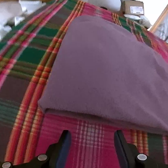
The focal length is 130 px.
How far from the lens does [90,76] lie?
0.14 meters

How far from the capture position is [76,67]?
0.14 m

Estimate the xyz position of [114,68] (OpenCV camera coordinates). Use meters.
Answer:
(0.038, -0.020, 0.156)

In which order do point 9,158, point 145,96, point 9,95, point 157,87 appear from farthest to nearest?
point 157,87
point 145,96
point 9,95
point 9,158

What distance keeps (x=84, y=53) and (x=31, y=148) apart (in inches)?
5.02

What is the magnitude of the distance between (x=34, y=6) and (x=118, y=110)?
0.44 metres

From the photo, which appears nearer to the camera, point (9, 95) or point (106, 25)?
point (9, 95)

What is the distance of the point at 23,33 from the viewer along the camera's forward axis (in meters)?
0.22

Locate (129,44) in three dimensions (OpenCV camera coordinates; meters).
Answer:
(0.080, -0.074, 0.213)

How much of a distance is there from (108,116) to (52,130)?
2.46 inches

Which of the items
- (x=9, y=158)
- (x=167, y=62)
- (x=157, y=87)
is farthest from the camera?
(x=167, y=62)

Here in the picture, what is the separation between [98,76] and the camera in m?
0.14

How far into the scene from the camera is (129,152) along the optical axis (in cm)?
7.7

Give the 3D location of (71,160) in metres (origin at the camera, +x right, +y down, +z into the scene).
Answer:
(-0.015, 0.079, 0.113)

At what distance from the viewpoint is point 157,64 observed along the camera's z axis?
22.1 centimetres

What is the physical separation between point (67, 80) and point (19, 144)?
0.08 meters

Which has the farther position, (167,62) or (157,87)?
(167,62)

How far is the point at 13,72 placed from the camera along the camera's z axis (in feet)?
0.52

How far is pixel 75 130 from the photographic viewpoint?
0.448 feet

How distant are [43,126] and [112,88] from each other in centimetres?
8.7

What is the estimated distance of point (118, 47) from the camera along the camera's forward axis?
0.617ft

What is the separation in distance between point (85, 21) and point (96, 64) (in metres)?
0.12

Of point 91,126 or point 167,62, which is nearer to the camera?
point 91,126
